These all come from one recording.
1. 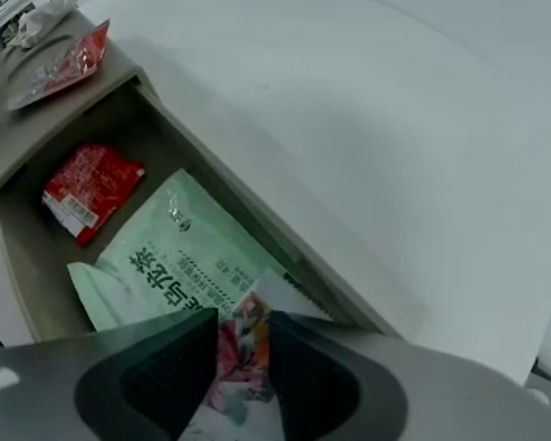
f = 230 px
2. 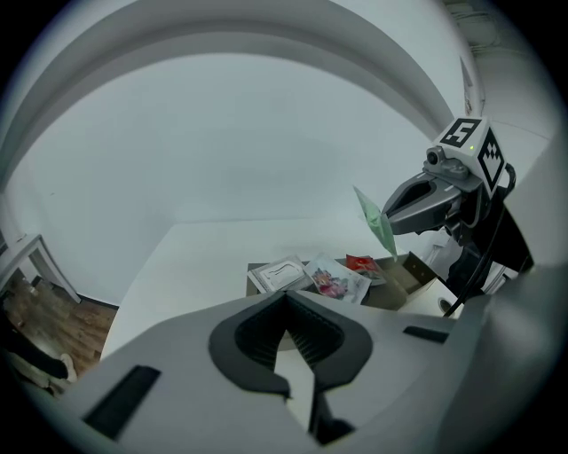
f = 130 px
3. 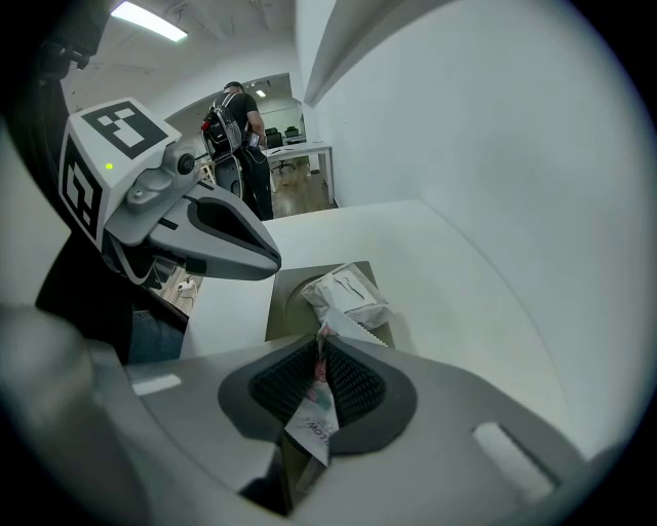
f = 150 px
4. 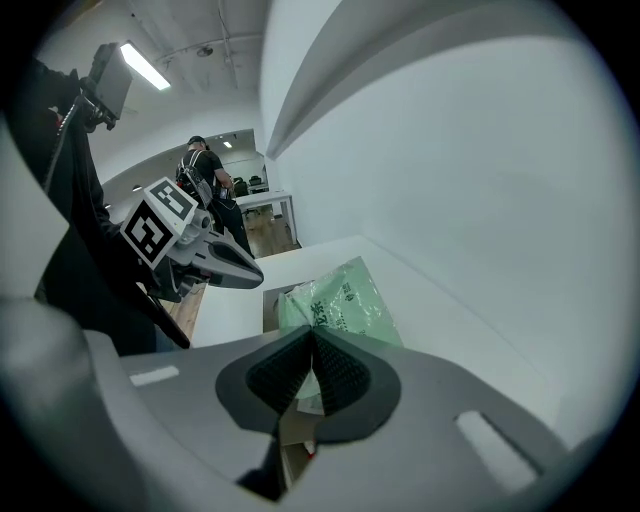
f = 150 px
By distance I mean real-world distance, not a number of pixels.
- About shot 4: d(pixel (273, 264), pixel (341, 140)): 59.8 centimeters.
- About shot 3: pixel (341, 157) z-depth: 129.7 centimeters.
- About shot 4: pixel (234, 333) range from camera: 26.0 centimeters.
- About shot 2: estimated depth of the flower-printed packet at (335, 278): 18.3 centimeters.
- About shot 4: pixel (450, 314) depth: 24.8 centimeters.
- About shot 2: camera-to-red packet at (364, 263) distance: 22.1 centimeters.
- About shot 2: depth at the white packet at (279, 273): 17.7 centimeters.
